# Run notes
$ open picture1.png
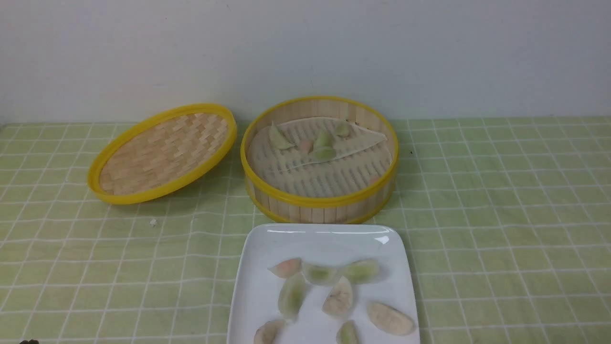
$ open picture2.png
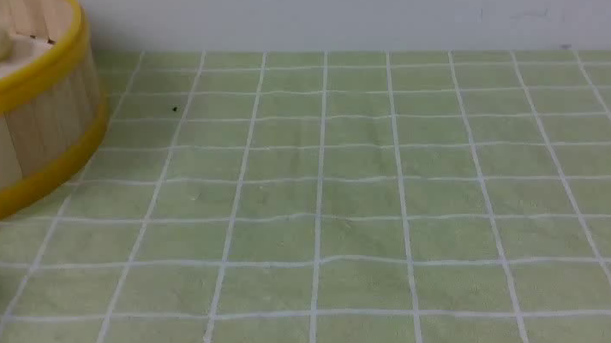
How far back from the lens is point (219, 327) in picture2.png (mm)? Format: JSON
{"estimate_mm": 349}
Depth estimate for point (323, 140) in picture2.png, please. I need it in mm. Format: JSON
{"estimate_mm": 494}
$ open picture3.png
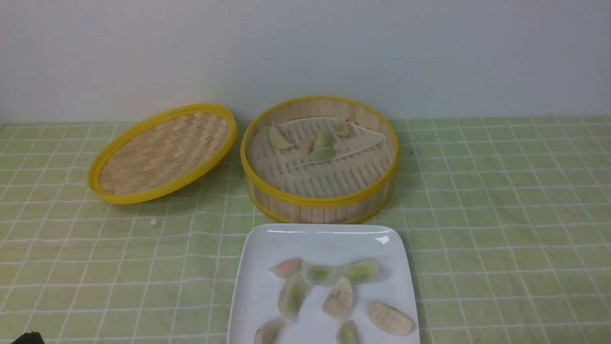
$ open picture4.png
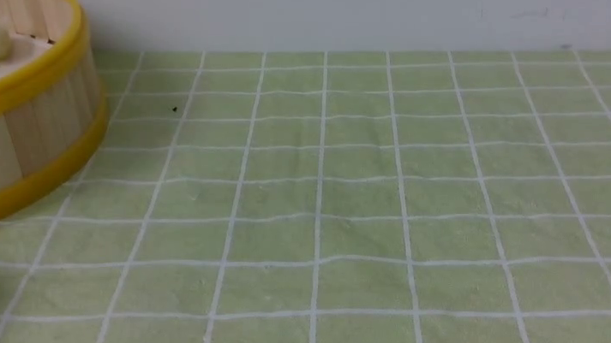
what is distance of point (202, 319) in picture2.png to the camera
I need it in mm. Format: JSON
{"estimate_mm": 354}
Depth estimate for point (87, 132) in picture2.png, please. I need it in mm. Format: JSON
{"estimate_mm": 482}
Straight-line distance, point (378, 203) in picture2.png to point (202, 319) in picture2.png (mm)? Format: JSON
{"estimate_mm": 126}
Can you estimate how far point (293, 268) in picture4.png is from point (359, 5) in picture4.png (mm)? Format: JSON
{"estimate_mm": 276}
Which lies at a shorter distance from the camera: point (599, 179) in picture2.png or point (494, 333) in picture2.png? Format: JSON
{"estimate": "point (494, 333) in picture2.png"}
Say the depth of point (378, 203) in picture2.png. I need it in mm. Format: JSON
{"estimate_mm": 430}
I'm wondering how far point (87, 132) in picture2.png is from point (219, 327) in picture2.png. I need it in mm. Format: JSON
{"estimate_mm": 188}
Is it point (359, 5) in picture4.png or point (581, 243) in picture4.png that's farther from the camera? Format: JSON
{"estimate": "point (359, 5) in picture4.png"}
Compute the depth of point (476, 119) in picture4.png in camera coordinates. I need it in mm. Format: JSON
{"estimate_mm": 508}
